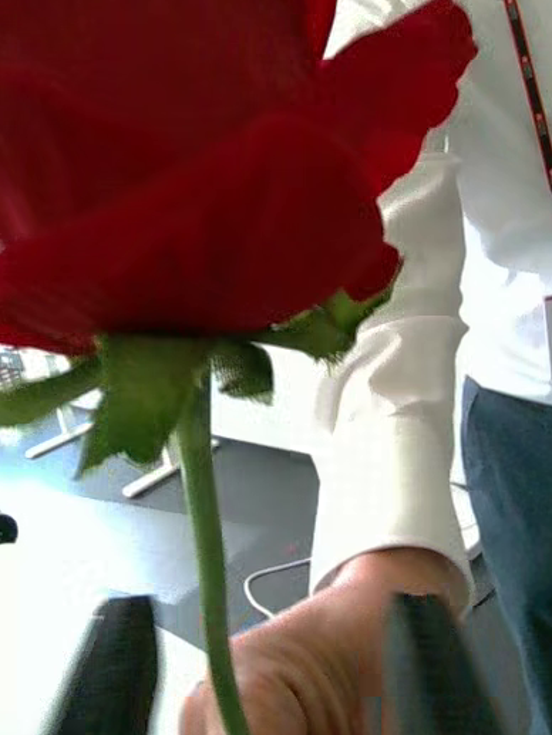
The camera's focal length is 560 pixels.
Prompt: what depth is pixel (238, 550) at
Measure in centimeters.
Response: Roughly 210 cm from the viewpoint.

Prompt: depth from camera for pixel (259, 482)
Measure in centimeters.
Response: Looks like 257 cm.

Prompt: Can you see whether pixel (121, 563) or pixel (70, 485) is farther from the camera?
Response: Pixel (70, 485), I'd say.

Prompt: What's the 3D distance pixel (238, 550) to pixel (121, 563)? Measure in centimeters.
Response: About 46 cm.

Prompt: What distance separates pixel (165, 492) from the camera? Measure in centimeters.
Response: 266 cm.

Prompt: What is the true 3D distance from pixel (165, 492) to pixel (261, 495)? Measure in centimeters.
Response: approx 50 cm

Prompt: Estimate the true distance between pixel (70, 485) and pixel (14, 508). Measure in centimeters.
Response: roughly 28 cm

